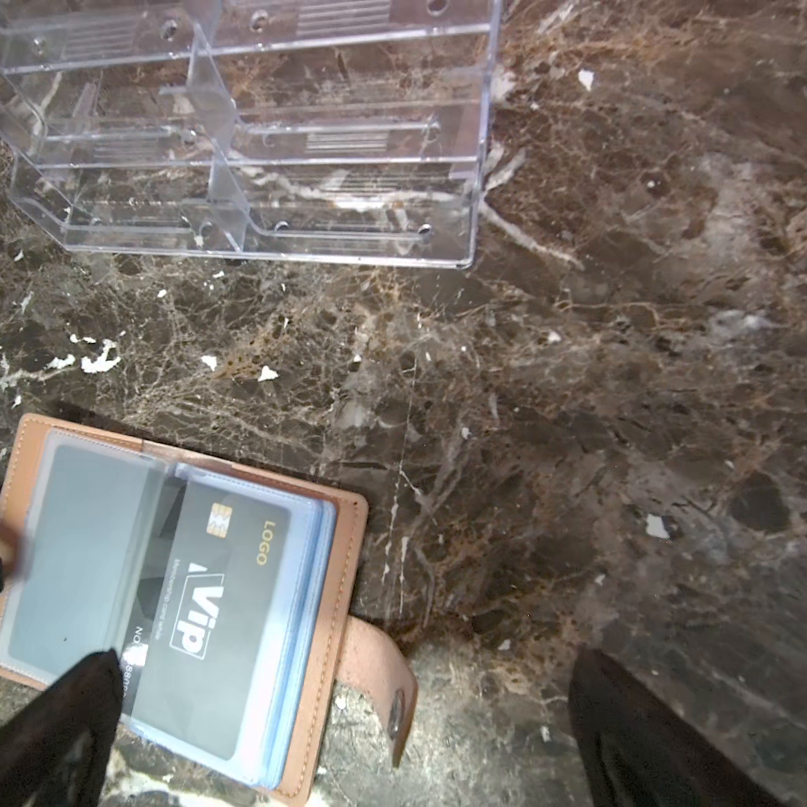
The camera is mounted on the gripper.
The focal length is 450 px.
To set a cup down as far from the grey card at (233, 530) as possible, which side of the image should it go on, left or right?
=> right
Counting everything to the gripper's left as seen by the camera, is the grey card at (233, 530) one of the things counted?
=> yes
